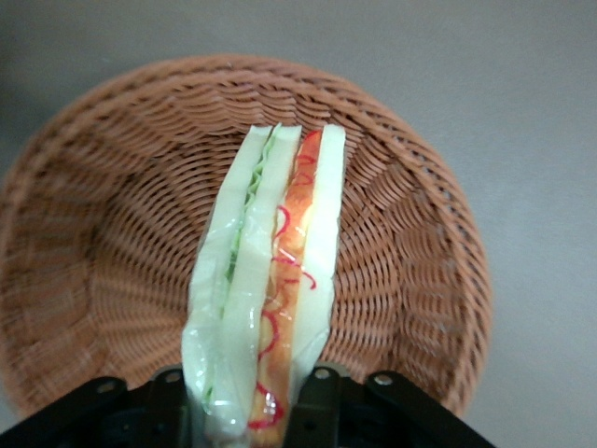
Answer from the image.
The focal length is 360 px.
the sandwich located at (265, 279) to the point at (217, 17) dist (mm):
189
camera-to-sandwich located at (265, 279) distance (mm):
116
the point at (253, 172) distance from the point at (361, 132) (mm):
82
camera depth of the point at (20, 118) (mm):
237
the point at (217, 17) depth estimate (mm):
225
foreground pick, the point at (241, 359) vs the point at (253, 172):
point at (241, 359)
